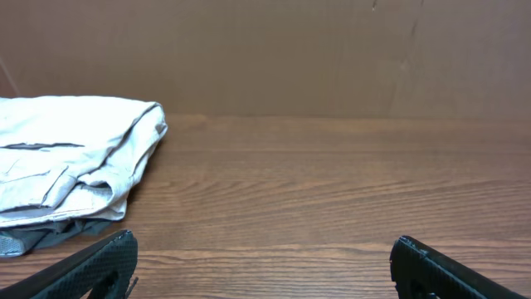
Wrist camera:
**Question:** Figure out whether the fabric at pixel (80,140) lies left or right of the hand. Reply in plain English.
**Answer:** left

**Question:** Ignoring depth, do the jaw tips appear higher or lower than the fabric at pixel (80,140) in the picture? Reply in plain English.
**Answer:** In the picture, the jaw tips appear lower than the fabric at pixel (80,140).

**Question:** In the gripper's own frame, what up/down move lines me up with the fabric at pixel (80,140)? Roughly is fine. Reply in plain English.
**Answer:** Shift 7 centimetres down.

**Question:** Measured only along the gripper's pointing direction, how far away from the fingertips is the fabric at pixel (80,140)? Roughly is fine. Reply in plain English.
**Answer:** 25 centimetres forward.

